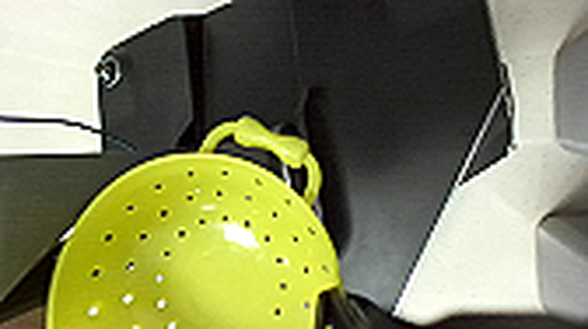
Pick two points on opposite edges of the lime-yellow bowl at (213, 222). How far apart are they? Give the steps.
Physical size ≈ 11.9 cm
Opposite edges: (78, 222), (320, 222)
Size in the image = 320 - 78 = 242 px
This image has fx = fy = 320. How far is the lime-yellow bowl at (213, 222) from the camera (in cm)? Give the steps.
Depth = focal length · physical size / size in the image = 320 · 11.9 / 242 = 15.7 cm
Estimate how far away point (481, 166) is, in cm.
42.2
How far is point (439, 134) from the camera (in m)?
0.36
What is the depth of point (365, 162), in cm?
38.6
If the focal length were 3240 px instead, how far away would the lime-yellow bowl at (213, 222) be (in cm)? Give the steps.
Depth = focal length · physical size / size in the image = 3240 · 11.9 / 242 = 159.3 cm
